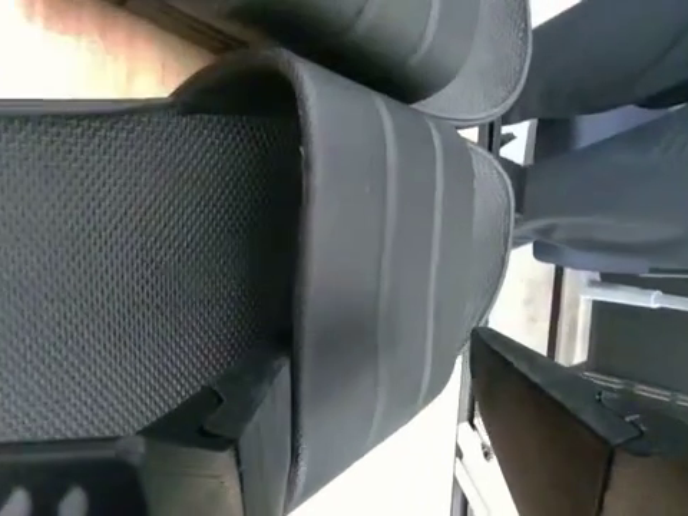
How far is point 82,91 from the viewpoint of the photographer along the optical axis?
12.8cm

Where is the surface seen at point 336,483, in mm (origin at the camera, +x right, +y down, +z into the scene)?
(-3, 95, 194)

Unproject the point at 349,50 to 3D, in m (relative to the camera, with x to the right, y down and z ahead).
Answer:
(0.001, -0.054, 0.120)

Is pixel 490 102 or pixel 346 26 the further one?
pixel 490 102

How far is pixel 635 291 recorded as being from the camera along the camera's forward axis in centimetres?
95.7

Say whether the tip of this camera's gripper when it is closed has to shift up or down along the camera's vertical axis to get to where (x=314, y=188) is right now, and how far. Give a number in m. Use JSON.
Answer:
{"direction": "up", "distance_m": 0.034}

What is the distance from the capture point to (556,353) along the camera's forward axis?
1.785 meters

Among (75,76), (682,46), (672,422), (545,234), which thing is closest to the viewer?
(672,422)

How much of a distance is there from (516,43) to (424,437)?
0.180m

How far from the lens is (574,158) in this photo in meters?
0.709

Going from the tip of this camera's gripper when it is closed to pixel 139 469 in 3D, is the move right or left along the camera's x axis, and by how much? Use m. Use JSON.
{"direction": "left", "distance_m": 0.026}

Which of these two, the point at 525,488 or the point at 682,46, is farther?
the point at 682,46

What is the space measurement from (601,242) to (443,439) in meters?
0.562

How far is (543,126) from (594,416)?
2.951 ft

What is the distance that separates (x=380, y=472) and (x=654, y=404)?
1825 mm

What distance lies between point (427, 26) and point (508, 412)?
10.0cm

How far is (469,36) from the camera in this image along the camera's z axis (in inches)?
5.73

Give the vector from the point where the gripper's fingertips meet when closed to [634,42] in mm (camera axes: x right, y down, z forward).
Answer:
(349, -287, 461)

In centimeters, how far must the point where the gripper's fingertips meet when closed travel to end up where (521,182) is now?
76.1

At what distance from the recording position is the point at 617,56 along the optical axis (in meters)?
0.595

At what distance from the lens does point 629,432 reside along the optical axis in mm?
60

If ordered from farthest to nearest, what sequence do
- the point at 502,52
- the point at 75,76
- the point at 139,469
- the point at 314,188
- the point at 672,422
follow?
the point at 502,52 > the point at 75,76 > the point at 314,188 > the point at 672,422 > the point at 139,469

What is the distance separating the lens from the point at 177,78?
0.144 metres

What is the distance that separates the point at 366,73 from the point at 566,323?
1.928 metres

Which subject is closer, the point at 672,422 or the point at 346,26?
the point at 672,422

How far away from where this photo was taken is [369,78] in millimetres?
136

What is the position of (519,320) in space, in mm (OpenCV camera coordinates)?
(613, 218, 1614)
